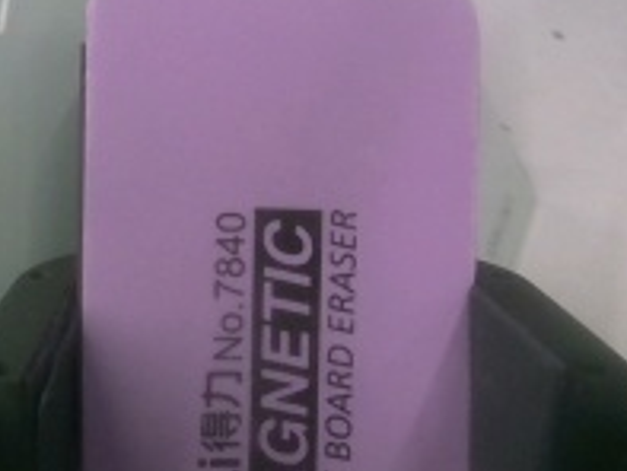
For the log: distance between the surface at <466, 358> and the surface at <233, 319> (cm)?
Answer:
The surface at <233, 319> lies at a distance from the surface at <466, 358> of about 3.0cm.
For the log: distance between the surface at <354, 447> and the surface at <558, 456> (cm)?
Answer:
The surface at <558, 456> lies at a distance from the surface at <354, 447> of about 2.3cm.
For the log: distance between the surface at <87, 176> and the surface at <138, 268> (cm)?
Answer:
The surface at <138, 268> lies at a distance from the surface at <87, 176> of about 1.3cm.
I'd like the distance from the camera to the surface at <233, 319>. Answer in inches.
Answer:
The surface at <233, 319> is at a depth of 3.3in.
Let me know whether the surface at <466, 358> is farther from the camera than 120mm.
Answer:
nope
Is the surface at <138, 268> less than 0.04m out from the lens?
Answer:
nope
